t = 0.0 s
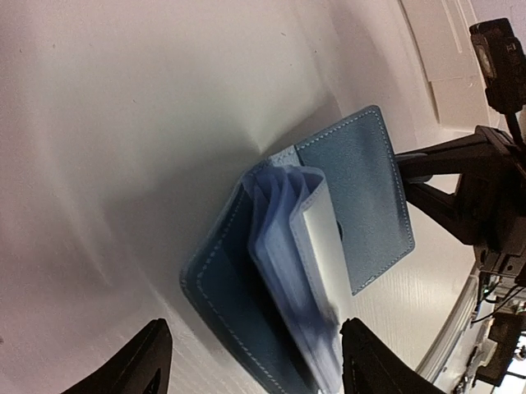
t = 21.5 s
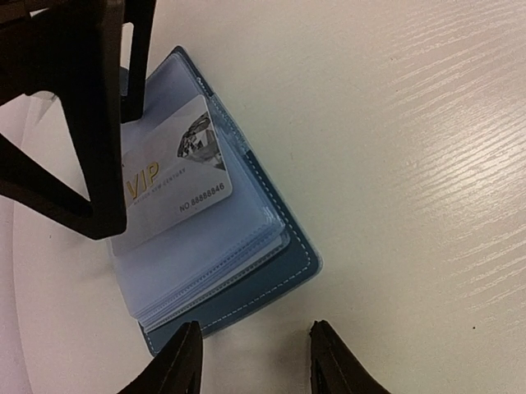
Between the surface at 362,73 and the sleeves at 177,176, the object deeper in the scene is the sleeves at 177,176.
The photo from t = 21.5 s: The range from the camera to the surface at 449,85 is 0.085 metres.
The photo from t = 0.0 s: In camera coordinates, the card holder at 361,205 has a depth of 0.147 metres.
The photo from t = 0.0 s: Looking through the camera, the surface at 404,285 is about 0.228 metres away.
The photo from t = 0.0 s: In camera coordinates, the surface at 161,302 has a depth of 0.110 metres.
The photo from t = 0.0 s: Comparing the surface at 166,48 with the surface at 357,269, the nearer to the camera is the surface at 166,48.
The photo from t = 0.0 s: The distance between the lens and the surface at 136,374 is 0.063 metres.
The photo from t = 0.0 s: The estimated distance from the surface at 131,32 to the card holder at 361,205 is 0.142 metres.
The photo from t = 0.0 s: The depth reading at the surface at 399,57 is 0.210 metres.
